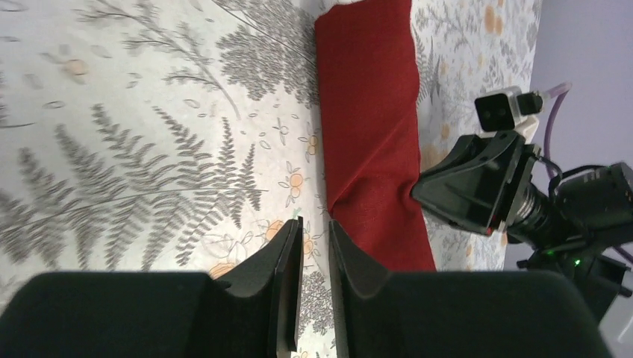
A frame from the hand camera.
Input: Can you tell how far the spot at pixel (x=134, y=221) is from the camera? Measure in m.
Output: around 0.183 metres
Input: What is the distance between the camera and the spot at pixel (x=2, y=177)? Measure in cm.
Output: around 14.5 centimetres
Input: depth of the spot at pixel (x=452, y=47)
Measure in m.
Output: around 0.415 metres
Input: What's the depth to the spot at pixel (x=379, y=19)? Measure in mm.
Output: around 246 millimetres
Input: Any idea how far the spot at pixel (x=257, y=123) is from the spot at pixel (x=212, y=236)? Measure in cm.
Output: around 8.5 centimetres
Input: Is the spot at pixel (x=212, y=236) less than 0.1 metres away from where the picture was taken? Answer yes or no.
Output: no
